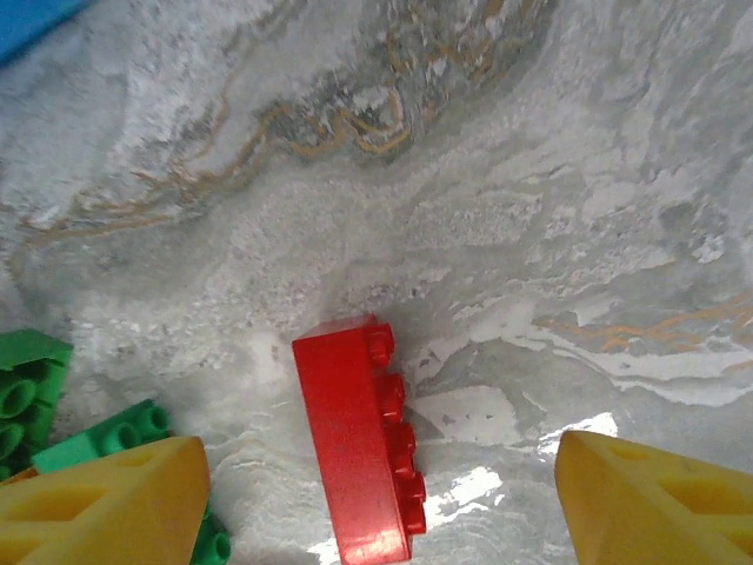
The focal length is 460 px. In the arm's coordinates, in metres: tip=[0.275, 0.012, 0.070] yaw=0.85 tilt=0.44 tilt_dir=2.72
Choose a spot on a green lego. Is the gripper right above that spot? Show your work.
Green lego: pixel (35, 359)
Spot straight below the gripper: (398, 412)
Offset right in the picture ≈ -0.118 m
Offset up in the picture ≈ 0.012 m
Picture right, in the arm's axes = (cos(yaw), sin(yaw)) = (cos(0.85), sin(0.85)) = (0.660, 0.751)
Picture up, in the arm's axes = (-sin(yaw), cos(yaw)) = (-0.751, 0.660)
Move = offset right × picture right + offset up × picture up = -0.118 × (0.660, 0.751) + 0.012 × (-0.751, 0.660) = (-0.087, -0.081) m
Target = tip + move = (0.275, 0.012) + (-0.087, -0.081) = (0.188, -0.069) m
Length of the move = √((-0.087)² + (-0.081)²) = 0.119 m
Lined up (within 0.02 m)? 0.119 ≥ 0.02, so no
